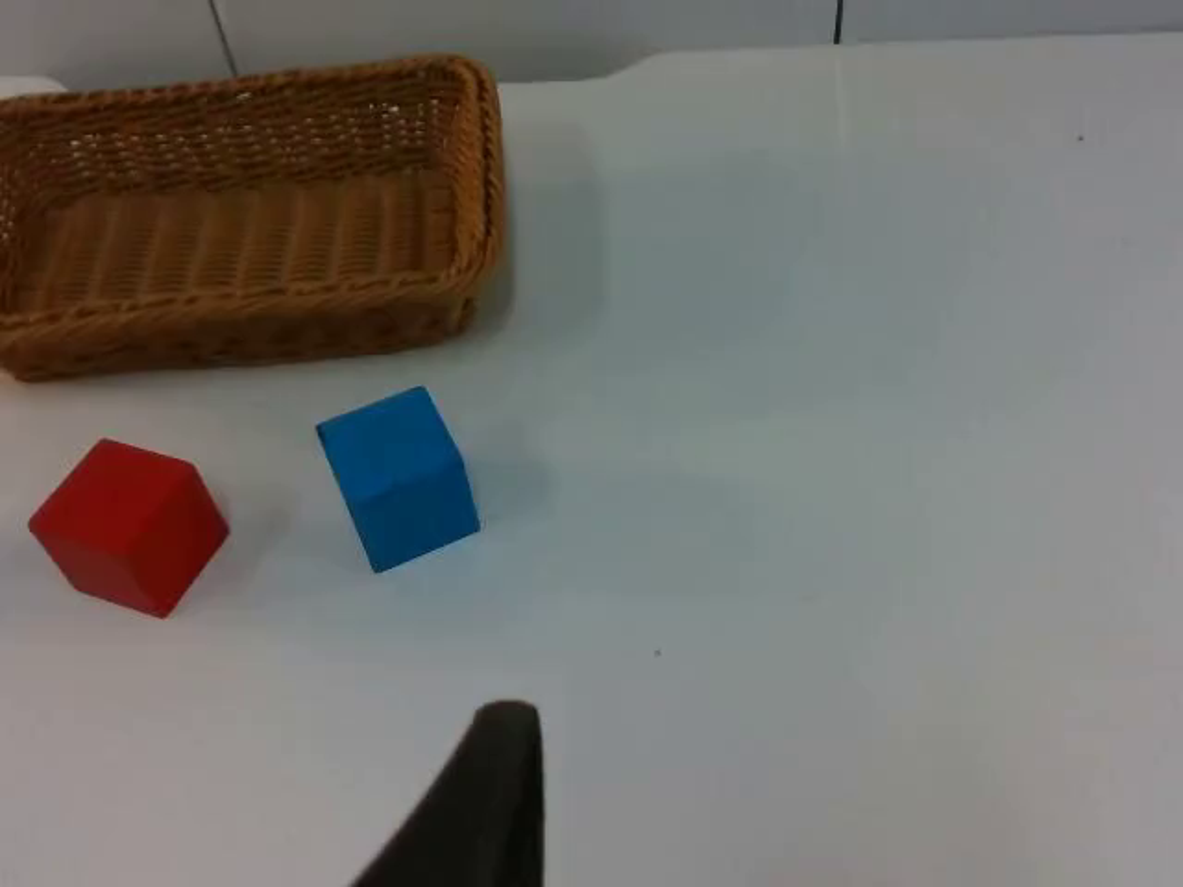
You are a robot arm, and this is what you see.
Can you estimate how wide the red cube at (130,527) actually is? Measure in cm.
6.6cm
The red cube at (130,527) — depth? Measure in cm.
44.8cm
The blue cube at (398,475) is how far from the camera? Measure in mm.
456mm
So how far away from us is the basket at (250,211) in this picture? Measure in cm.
63.7cm
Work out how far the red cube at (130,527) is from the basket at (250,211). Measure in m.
0.254m
